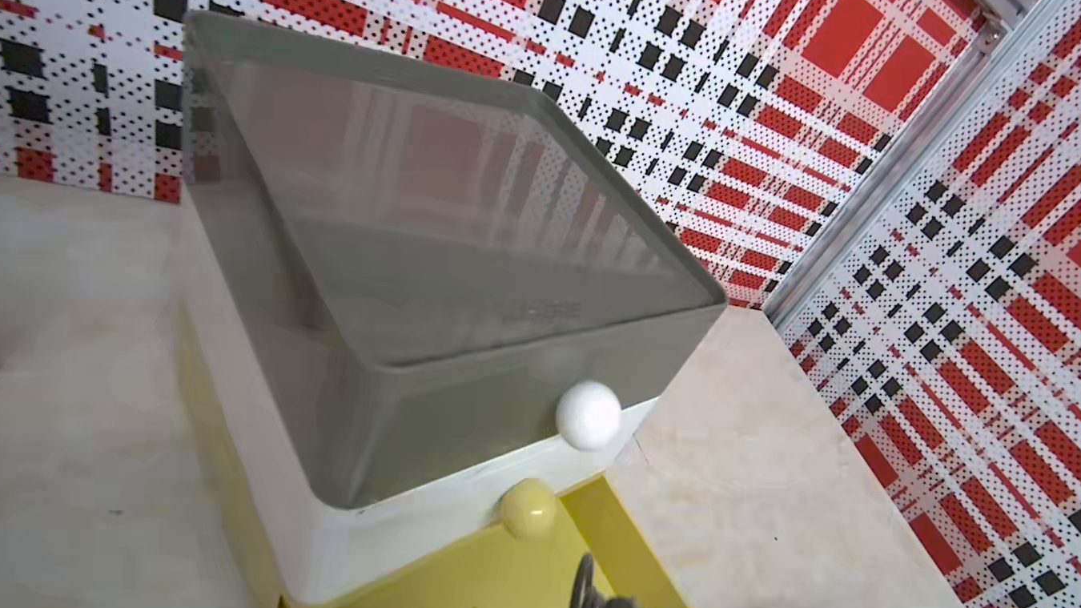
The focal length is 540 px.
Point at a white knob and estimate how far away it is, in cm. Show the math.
Pixel: (586, 408)
Edge pixels: (556, 415), (620, 415)
Size in pixels = 620 - 556 = 64 px
Physical size ≈ 2.7 cm
Distance from the camera = focal length × physical size / size in pixels = 540 × 2.7 / 64 = 22.8 cm
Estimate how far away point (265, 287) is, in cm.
19.1
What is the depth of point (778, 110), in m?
0.635
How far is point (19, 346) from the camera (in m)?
0.311
